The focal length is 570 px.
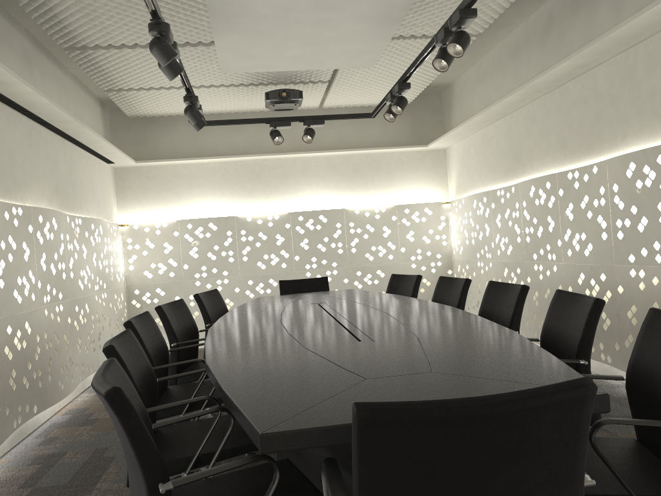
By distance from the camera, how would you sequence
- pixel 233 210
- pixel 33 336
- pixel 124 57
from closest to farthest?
pixel 33 336
pixel 124 57
pixel 233 210

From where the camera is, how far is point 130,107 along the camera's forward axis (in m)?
5.56

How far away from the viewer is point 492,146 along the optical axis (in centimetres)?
534

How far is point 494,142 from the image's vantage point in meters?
5.27

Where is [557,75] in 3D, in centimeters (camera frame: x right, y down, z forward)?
(151, -114, 381)

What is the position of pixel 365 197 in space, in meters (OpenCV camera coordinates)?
(0.39, -0.58, 6.50)

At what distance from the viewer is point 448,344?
1887 mm

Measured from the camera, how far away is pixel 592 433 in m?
1.31

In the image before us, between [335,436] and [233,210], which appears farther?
[233,210]

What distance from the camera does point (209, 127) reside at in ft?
20.6

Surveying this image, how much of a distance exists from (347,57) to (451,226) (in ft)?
10.8

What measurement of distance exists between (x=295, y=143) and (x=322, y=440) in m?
5.51

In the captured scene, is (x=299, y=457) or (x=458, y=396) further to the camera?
(x=299, y=457)

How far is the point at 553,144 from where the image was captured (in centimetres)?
425

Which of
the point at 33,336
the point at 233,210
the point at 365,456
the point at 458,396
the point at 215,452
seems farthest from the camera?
the point at 233,210

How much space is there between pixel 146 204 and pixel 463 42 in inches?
172

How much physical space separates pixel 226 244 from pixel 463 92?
3.00 metres

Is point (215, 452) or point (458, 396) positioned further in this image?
point (215, 452)

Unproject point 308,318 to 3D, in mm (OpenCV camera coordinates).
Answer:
(-108, 353, 2855)

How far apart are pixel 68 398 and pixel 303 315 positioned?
230cm

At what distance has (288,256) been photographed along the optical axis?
638 centimetres

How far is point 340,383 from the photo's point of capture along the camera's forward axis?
1.46m

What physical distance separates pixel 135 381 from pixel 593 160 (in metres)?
3.22
